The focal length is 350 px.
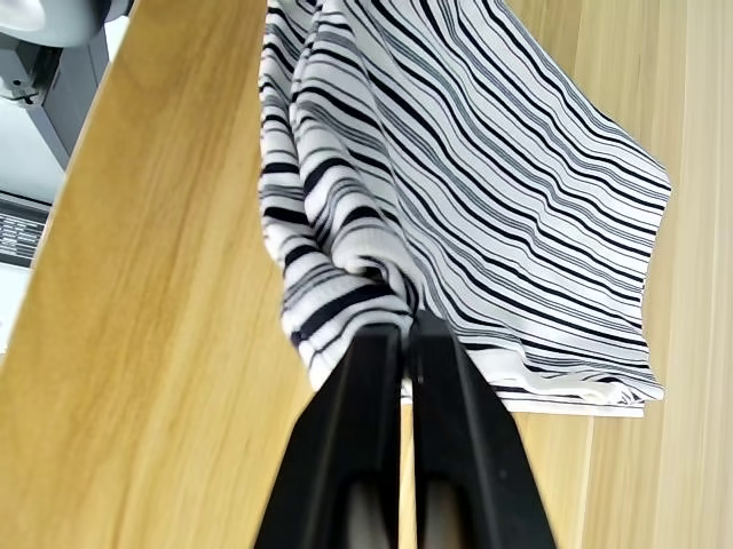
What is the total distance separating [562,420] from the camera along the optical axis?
261 millimetres

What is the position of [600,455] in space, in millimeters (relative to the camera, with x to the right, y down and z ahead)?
(192, 137, 294)

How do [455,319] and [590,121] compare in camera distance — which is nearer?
[455,319]

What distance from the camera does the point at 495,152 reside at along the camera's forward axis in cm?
21.8

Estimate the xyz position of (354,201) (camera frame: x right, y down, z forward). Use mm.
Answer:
(-6, -28, 107)

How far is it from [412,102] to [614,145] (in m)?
0.21

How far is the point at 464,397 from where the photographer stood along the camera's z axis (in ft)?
0.21

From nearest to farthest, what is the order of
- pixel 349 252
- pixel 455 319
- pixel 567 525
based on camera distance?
pixel 349 252, pixel 455 319, pixel 567 525

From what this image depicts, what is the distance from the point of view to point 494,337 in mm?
209

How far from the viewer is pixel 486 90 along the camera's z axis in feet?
0.70

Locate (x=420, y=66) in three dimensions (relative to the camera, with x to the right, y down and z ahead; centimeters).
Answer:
(2.5, -12.0, 18.4)

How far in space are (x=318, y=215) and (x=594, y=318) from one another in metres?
0.25

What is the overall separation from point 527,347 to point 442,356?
7.05 inches

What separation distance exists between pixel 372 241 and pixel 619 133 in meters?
0.30

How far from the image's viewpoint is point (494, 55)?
0.22m

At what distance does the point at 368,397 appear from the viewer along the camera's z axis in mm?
66

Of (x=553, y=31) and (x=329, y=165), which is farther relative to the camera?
(x=553, y=31)

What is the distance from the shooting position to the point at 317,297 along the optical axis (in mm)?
102

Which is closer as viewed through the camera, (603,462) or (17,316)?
(17,316)

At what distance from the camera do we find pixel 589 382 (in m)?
0.26

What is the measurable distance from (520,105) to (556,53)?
94 mm

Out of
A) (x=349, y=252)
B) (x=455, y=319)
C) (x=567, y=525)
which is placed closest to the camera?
(x=349, y=252)

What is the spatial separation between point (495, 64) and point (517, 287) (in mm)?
140
